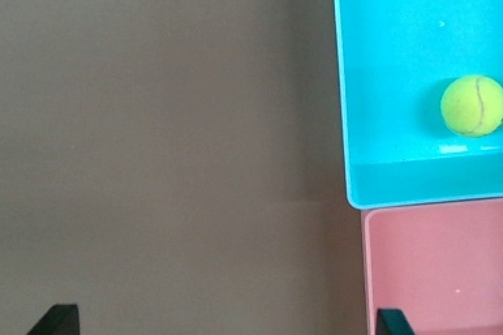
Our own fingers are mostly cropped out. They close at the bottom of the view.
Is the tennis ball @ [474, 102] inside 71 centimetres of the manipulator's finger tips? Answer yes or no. Yes.
